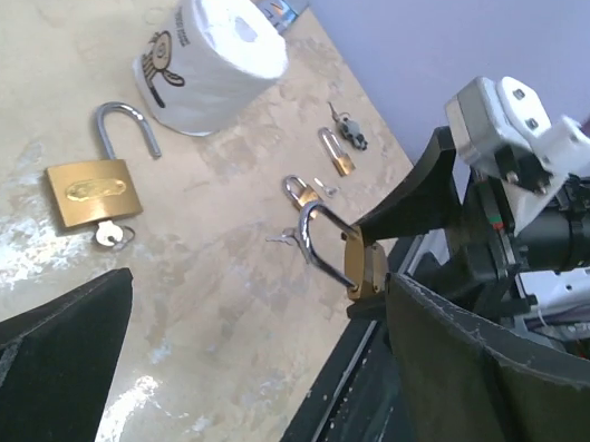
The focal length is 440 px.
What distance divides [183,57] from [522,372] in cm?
36.7

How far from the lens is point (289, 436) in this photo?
411 mm

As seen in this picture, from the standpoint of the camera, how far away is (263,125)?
0.54m

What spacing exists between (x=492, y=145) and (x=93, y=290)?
172 mm

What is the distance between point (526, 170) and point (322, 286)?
1.083 ft

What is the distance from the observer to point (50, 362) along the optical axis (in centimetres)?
9.4

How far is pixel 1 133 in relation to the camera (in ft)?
1.06

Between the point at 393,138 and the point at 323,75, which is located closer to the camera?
the point at 323,75

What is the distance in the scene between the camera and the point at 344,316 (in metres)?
0.52

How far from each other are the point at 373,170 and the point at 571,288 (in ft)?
1.01

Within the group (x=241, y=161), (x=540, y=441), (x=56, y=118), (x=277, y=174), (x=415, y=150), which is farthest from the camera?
(x=415, y=150)

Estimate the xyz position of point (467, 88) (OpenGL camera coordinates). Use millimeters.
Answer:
(85, 66, -215)

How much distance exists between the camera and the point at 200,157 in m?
0.45

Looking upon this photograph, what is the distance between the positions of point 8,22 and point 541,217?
1.420 ft

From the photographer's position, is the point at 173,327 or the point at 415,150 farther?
the point at 415,150

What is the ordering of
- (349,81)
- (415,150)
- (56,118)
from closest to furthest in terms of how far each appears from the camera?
(56,118)
(349,81)
(415,150)

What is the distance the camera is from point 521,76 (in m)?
0.67

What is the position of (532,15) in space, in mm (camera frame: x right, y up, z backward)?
(341, 296, -622)

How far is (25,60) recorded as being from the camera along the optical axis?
1.159 feet

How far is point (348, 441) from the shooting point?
0.45 m

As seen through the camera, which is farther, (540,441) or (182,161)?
(182,161)

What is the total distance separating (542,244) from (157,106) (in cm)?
34.1

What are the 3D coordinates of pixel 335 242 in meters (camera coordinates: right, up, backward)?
(0.050, -0.026, -0.553)
